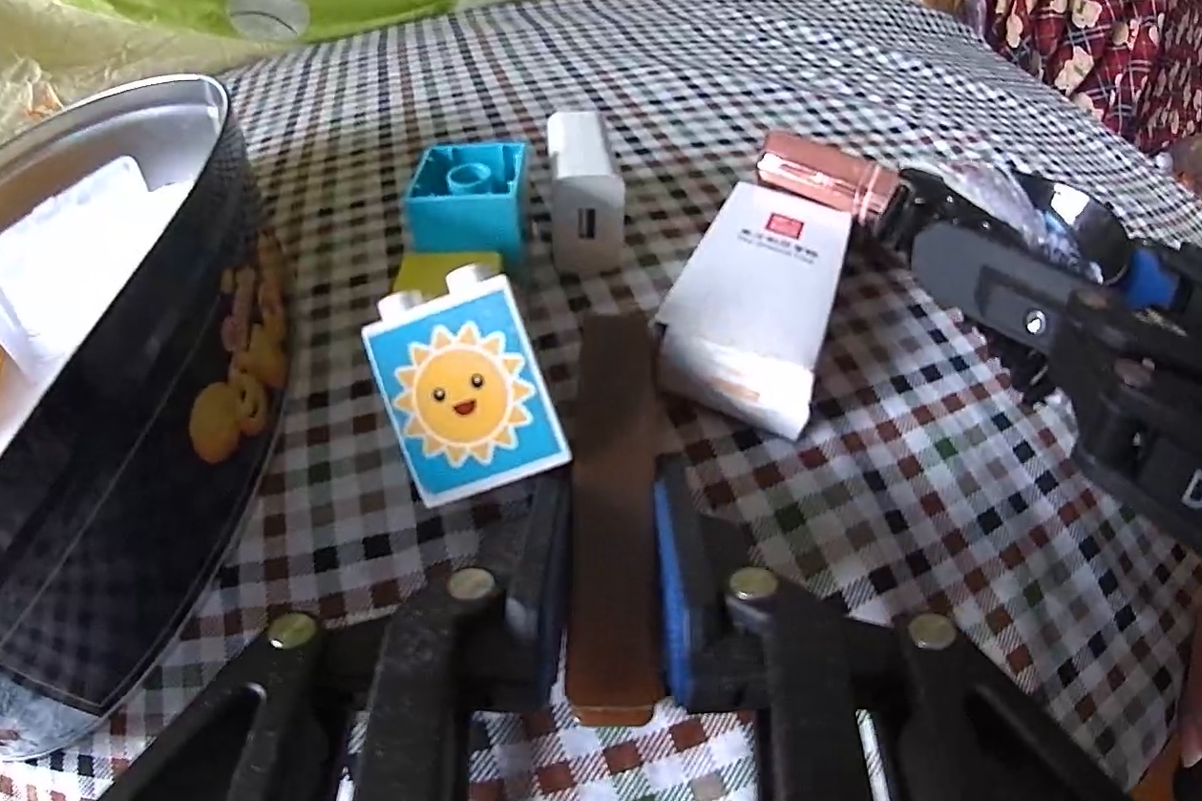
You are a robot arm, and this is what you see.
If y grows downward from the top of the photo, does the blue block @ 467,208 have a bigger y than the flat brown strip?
No

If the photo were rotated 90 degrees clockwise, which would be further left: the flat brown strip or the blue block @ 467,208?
The flat brown strip

